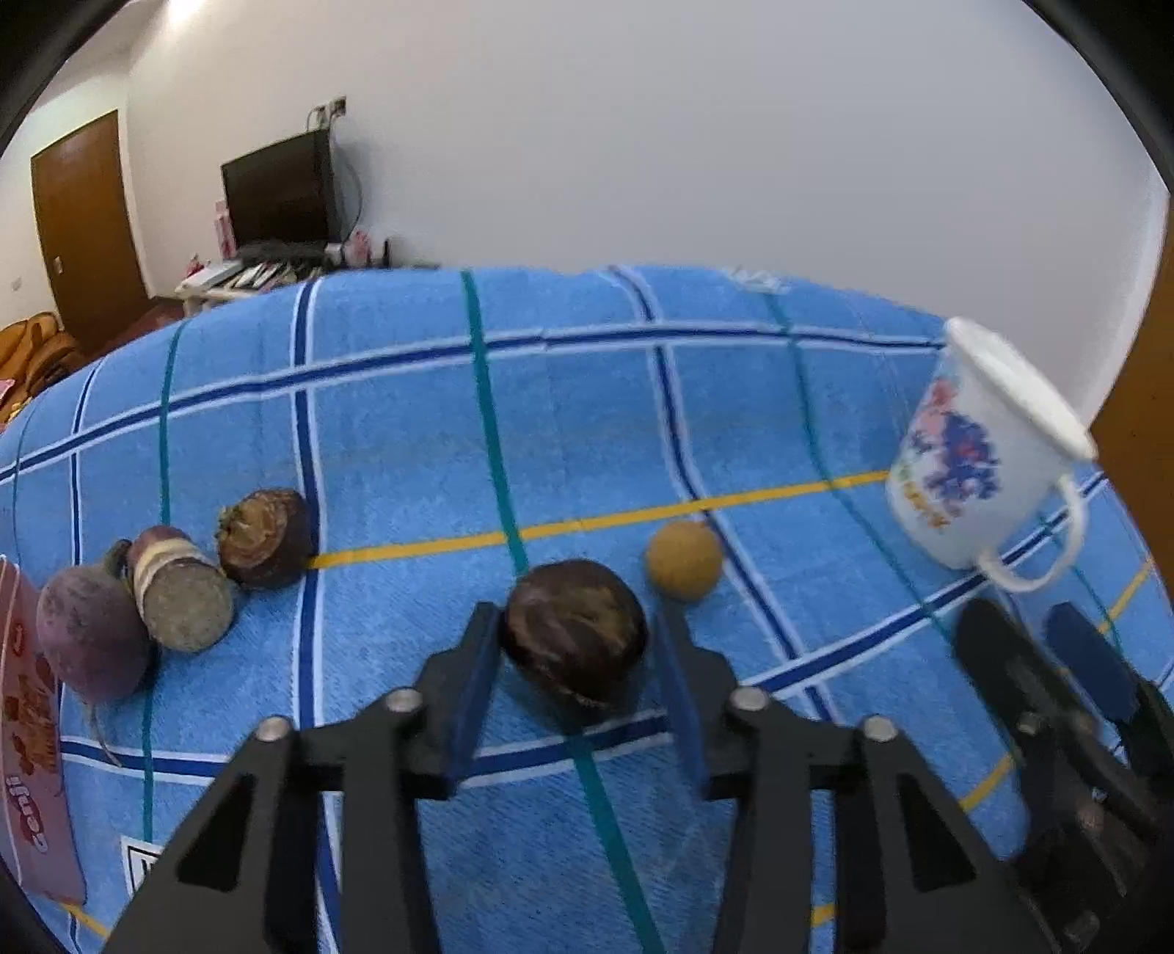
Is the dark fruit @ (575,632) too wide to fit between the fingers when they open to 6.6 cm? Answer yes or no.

No.

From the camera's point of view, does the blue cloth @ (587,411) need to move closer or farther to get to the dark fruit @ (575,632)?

Closer.

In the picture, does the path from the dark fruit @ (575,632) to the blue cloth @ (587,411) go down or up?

Up.

